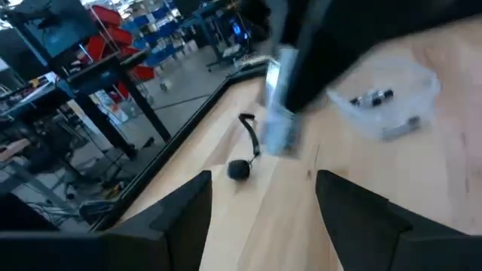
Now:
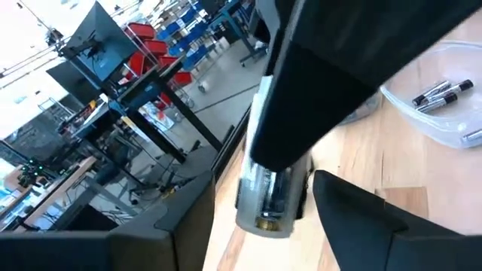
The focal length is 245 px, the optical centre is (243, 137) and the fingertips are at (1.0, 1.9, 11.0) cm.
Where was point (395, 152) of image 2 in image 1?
[328, 142]
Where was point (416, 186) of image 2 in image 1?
[341, 170]
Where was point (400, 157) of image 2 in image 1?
[329, 147]
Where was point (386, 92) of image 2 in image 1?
[332, 93]
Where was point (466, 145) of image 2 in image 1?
[383, 135]
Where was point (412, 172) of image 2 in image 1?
[339, 159]
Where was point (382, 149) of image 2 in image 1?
[318, 140]
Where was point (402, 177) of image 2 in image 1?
[331, 162]
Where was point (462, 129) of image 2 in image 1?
[383, 123]
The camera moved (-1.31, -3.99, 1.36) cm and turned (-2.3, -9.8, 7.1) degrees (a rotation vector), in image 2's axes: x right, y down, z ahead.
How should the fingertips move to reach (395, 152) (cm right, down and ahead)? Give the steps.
Same point in image 1: (328, 142)
Lens distortion: small
Without the rotation = (328, 142) rotated by (2.3, 9.8, -7.1) degrees = (378, 118)
Shift in y = 118 - 152 = -34 px
Pixels from centre = 118 - 137 = -19 px
Depth = (focal length × move down - pixels from centre × move ahead) / shift = (245 × (-3.99) - (-19) × 1.36) / (-34) = (-977.55 - (-25.84)) / (-34) = -951.71 / (-34) = 28.0 cm
Right of the camera = (x - centre x) × depth / focal length = (395 - 243) × 28.0 / 245 = 17.4 cm
Down from the camera = (y - centre y) × depth / focal length = (152 - 137) × 28.0 / 245 = 1.7 cm
Offset = (right, down, depth) - fingertips = (17.4, 1.7, 28.0) - (1.0, 1.9, 11.0) = (16.4, -0.2, 17.0) cm
Between the fingers? no
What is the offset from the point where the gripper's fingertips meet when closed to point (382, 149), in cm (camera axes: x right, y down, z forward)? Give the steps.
Same point in image 1: (318, 140)
Lens distortion: small
Without the rotation = (318, 140) rotated by (2.3, 9.8, -7.1) degrees = (366, 117)
Shift in y = 117 - 149 = -32 px
Pixels from centre = 117 - 137 = -20 px
Depth = (focal length × move down - pixels from centre × move ahead) / shift = (245 × (-3.99) - (-20) × 1.36) / (-32) = (-977.55 - (-27.2)) / (-32) = -950.35 / (-32) = 29.7 cm
Right of the camera ≈ 17.0 cm
Down from the camera ≈ 1.4 cm
Offset = (right, down, depth) - fingertips = (17.0, 1.4, 29.7) - (1.0, 1.9, 11.0) = (16.0, -0.5, 18.7) cm
Between the fingers? no
